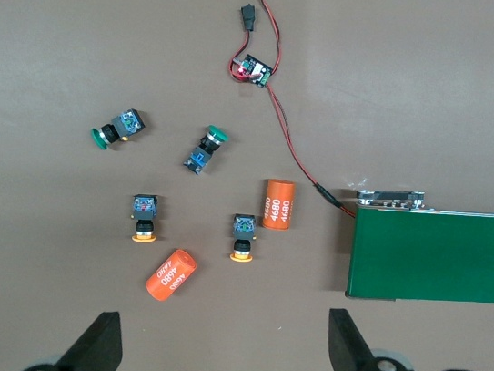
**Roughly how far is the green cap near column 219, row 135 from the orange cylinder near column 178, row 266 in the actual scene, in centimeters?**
about 22.8 cm

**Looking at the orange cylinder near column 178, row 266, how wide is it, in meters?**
about 0.046 m

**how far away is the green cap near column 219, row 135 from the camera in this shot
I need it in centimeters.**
about 56.5 cm

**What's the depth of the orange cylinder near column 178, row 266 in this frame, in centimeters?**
about 59.0 cm

